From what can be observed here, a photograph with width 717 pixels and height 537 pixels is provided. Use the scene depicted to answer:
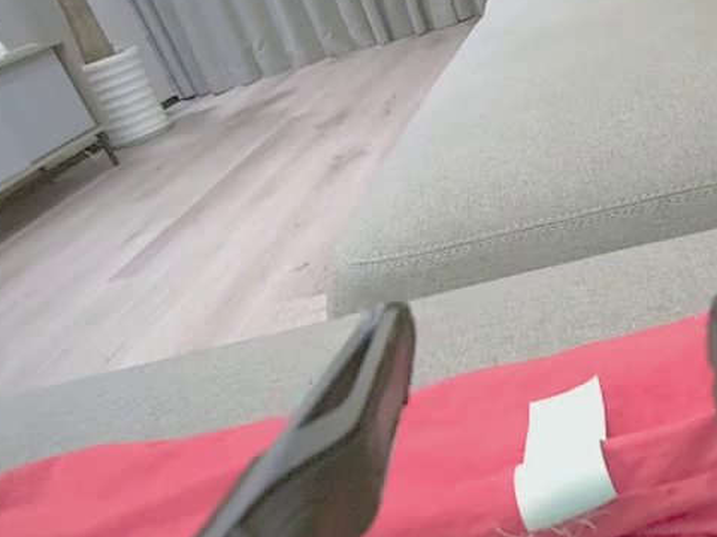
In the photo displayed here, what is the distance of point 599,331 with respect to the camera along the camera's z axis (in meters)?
0.302

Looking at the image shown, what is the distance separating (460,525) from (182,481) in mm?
123

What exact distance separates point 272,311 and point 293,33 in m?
2.765

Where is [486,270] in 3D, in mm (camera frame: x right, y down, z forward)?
(94, 2, 546)

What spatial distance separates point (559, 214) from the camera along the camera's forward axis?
1.729 feet

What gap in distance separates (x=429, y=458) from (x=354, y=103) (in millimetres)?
2576

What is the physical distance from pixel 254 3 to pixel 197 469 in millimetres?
3860

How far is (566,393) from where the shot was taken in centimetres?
23.7

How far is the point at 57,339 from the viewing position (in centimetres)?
170.2

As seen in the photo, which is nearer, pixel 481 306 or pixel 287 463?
pixel 287 463

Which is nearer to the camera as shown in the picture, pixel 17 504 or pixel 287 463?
pixel 287 463

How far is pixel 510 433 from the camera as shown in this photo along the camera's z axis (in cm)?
23.3

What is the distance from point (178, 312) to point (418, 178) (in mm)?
1030

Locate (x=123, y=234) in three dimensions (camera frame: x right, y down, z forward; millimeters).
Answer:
(-625, -94, 2246)

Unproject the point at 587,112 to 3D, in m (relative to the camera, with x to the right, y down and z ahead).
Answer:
(0.192, -0.134, 0.602)

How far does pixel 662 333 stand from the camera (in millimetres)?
245

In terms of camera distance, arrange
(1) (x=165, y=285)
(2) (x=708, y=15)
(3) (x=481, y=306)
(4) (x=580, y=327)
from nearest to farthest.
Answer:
(4) (x=580, y=327), (3) (x=481, y=306), (2) (x=708, y=15), (1) (x=165, y=285)

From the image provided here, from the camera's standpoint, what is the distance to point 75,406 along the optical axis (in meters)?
0.463

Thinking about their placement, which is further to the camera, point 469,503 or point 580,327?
point 580,327

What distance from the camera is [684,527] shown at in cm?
17.7

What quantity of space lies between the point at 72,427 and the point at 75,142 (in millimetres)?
2777

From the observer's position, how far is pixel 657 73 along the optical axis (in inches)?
24.24

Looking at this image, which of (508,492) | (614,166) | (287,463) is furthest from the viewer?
(614,166)
